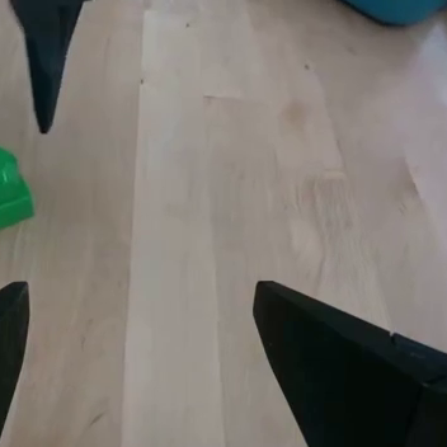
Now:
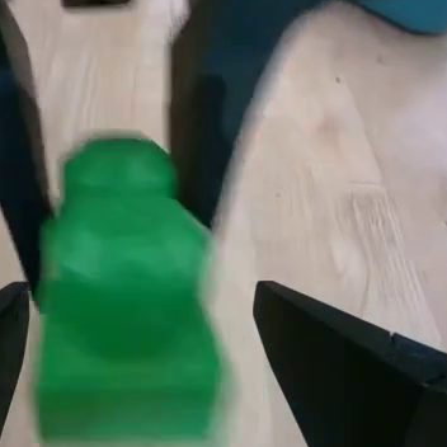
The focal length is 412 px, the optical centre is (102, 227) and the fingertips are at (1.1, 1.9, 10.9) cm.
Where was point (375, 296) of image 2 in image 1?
[328, 276]
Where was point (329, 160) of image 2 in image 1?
[294, 145]
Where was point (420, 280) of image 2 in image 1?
[373, 261]
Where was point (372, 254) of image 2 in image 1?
[329, 236]
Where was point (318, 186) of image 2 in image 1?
[281, 169]
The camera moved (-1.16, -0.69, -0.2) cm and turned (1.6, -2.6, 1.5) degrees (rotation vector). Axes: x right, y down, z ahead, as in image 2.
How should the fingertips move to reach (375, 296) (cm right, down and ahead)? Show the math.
In image 1: (328, 276)
Lens distortion: small
Without the rotation = (328, 276) rotated by (-1.6, 2.6, -1.5) degrees = (355, 283)
Disparity in x = 355 - 375 = -20 px
Pixels from centre = 355 - 102 = 253 px
Depth = (focal length · move right - pixels from centre · move ahead) / disparity = (412 · (-1.16) - 253 · (-0.2)) / (-20) = (-477.92 - (-50.6)) / (-20) = -427.32 / (-20) = 21.4 cm
Right of the camera ≈ 14.4 cm
Down from the camera ≈ 3.6 cm
Offset = (right, down, depth) - fingertips = (14.4, 3.6, 21.4) - (1.1, 1.9, 10.9) = (13.3, 1.7, 10.5) cm
Would the fingertips close on that exact spot? no
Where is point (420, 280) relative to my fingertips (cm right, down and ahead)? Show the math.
In image 1: (373, 261)
Lens distortion: small
Without the rotation = (373, 261) rotated by (-1.6, 2.6, -1.5) degrees = (402, 266)
Disparity in x = 402 - 420 = -18 px
Pixels from centre = 402 - 102 = 300 px
Depth = (focal length · move right - pixels from centre · move ahead) / disparity = (412 · (-1.16) - 300 · (-0.2)) / (-18) = (-477.92 - (-60)) / (-18) = -417.92 / (-18) = 23.2 cm
Right of the camera ≈ 18.2 cm
Down from the camera ≈ 3.0 cm
Offset = (right, down, depth) - fingertips = (18.2, 3.0, 23.2) - (1.1, 1.9, 10.9) = (17.1, 1.1, 12.3) cm
Would the fingertips close on that exact spot? no
